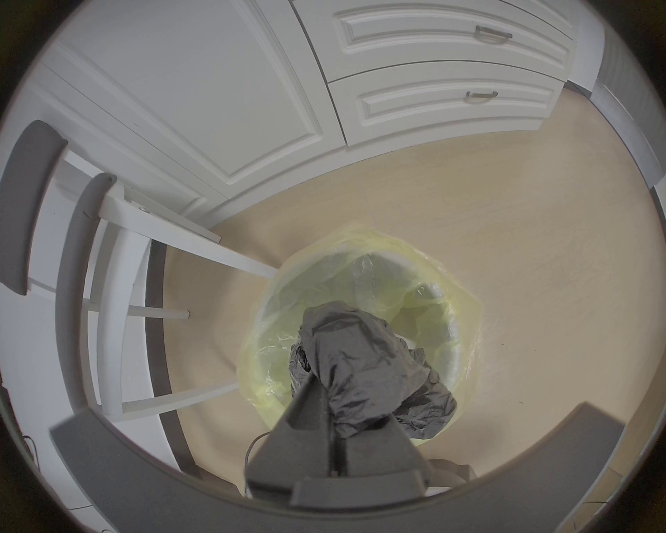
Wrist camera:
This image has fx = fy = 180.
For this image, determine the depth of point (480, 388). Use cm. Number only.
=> 28
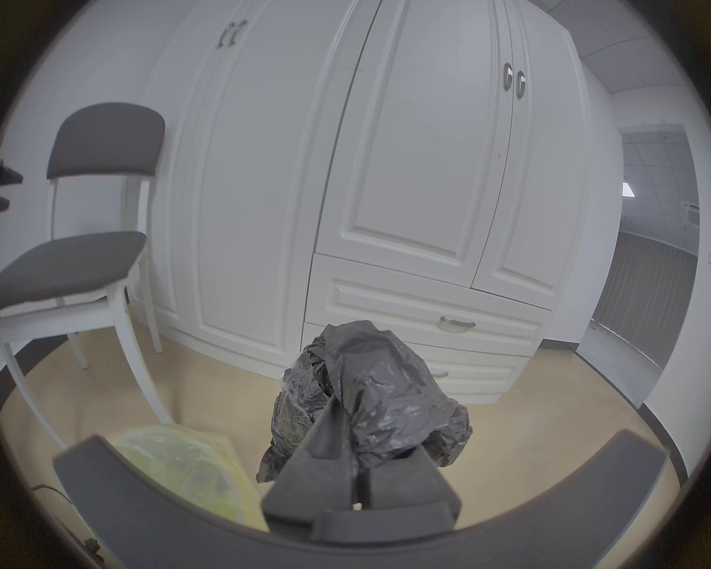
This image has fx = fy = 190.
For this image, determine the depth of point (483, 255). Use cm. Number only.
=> 42
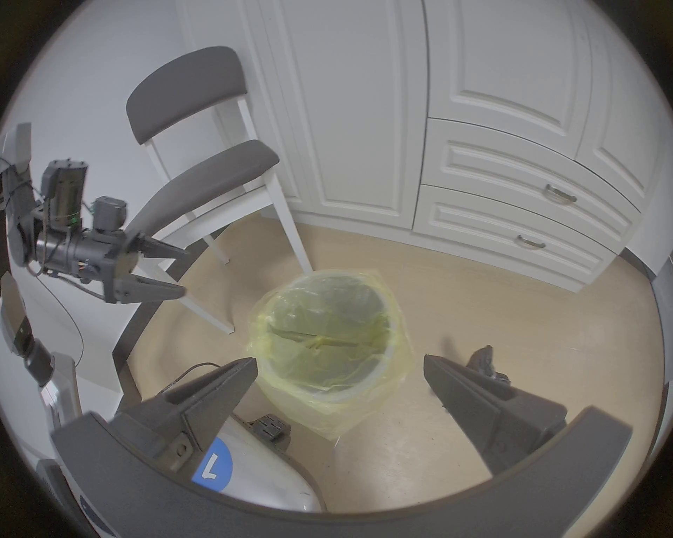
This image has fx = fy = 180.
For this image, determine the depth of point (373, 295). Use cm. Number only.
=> 30
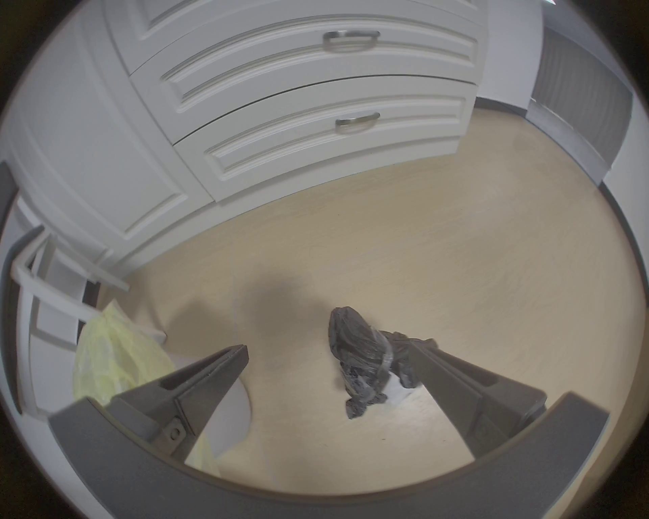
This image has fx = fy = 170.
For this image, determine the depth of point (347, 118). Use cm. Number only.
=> 33
